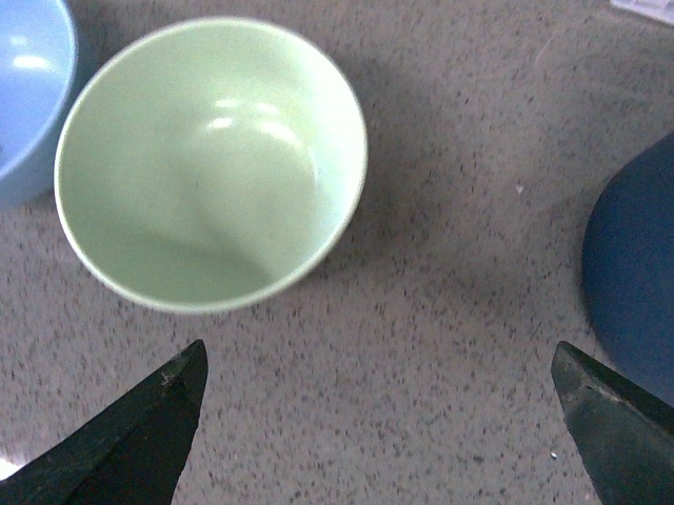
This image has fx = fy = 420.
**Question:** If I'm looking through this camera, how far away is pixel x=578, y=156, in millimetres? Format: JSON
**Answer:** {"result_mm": 226}

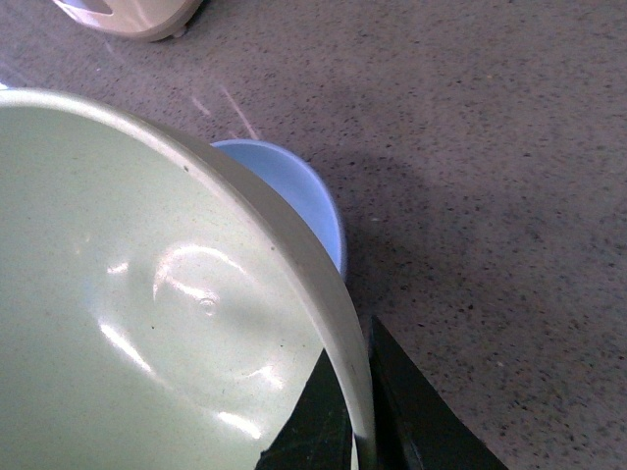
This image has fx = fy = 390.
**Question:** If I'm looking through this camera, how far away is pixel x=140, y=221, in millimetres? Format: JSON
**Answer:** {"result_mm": 130}

